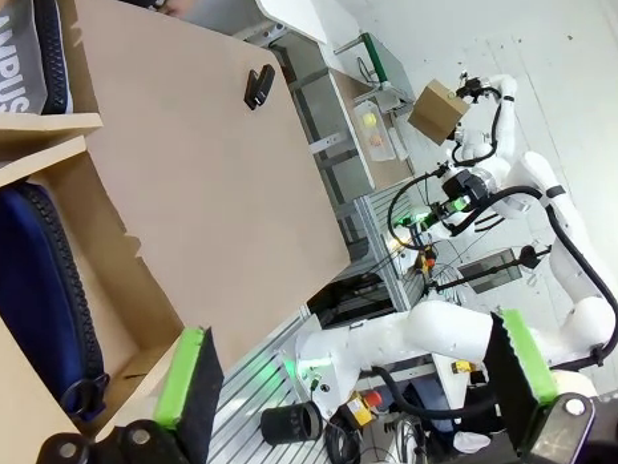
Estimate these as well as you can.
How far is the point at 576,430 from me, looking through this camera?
8.0 cm
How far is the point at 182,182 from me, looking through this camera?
71.1 cm
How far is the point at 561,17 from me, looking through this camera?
277.6 cm
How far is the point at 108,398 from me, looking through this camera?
41.5 cm
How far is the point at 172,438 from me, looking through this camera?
9.7 cm
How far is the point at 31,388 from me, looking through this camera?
30.8 cm
